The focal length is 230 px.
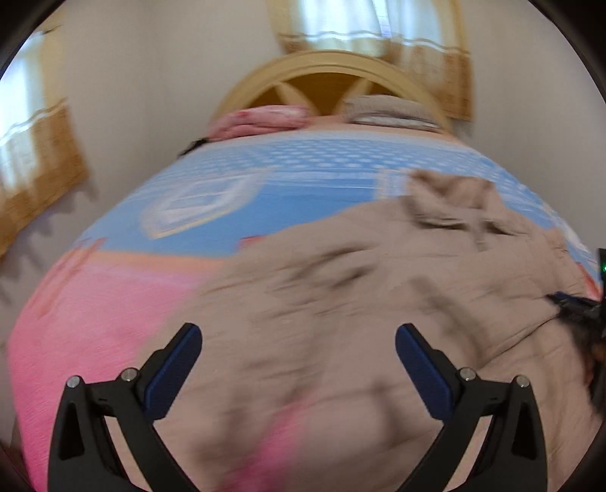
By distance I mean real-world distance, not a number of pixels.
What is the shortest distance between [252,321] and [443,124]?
1858 millimetres

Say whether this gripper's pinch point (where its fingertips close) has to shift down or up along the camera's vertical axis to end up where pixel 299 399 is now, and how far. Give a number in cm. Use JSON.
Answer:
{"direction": "down", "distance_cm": 7.7}

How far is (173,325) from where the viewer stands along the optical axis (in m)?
0.196

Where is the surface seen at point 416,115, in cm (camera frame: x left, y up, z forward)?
(-73.2, 86.3, 107.4)

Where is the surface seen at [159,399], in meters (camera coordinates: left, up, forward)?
(0.048, -0.051, 0.060)

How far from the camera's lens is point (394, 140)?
836mm

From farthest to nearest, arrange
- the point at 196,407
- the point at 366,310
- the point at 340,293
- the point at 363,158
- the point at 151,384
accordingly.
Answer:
1. the point at 363,158
2. the point at 340,293
3. the point at 366,310
4. the point at 196,407
5. the point at 151,384

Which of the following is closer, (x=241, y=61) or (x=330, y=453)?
(x=330, y=453)

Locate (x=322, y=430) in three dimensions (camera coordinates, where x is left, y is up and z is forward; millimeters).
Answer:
(-19, -120, 127)

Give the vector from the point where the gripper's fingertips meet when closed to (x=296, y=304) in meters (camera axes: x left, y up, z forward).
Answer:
(-0.001, -0.011, 0.088)

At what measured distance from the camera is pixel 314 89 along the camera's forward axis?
1.310m

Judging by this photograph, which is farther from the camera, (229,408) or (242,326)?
(242,326)

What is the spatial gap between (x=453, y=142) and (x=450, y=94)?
68.9 cm

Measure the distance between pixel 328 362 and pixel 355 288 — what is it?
8.6 cm

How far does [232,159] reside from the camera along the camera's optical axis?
754mm

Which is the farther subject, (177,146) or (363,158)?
(177,146)

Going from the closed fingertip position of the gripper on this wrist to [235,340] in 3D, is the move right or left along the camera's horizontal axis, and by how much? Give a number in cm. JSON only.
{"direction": "left", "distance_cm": 5.1}

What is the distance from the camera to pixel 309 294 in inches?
9.11

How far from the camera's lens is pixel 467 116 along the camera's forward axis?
1.138 m

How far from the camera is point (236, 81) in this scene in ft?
4.466

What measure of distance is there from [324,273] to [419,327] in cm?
11.5

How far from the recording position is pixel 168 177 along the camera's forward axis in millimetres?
732

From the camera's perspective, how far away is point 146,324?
0.786ft

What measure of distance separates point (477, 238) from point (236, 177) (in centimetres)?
58.2

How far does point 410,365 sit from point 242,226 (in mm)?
354

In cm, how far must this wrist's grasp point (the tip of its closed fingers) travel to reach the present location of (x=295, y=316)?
8.0

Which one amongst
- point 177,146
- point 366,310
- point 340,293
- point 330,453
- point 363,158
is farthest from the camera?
point 177,146
